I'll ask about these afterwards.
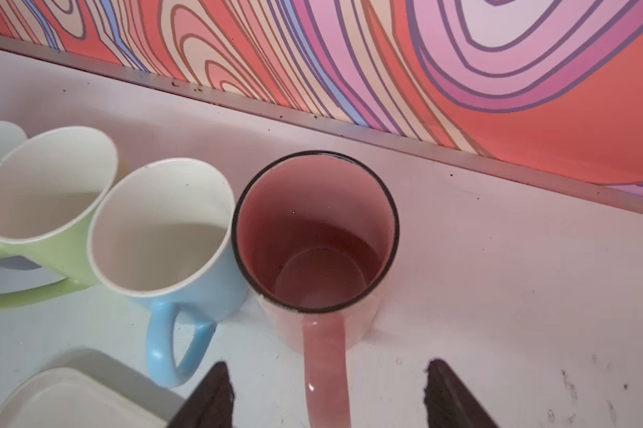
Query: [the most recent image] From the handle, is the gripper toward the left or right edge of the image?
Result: Right
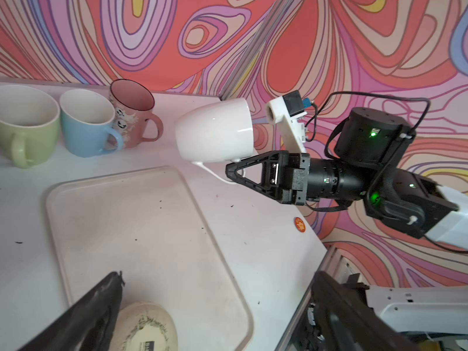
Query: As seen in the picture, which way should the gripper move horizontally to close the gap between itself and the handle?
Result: Left
